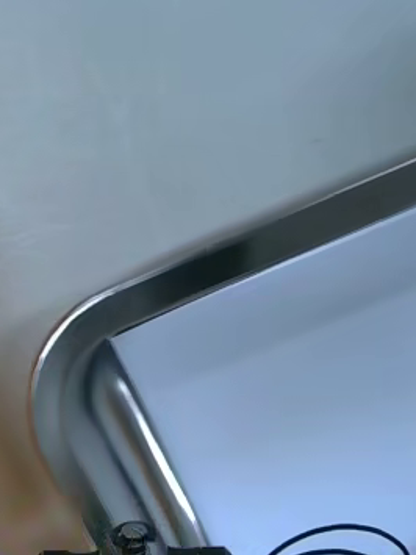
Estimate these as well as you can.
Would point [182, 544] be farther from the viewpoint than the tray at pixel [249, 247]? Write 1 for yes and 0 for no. 1
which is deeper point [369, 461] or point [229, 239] Point [369, 461], by depth.
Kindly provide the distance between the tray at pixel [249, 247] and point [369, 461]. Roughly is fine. ~101 millimeters
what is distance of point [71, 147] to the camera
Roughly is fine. Approximately 183 millimeters.
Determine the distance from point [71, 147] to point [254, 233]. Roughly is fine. About 63 millimeters, straight-line.
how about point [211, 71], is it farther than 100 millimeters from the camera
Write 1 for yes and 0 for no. 1
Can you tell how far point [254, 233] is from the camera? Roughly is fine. About 164 millimeters.
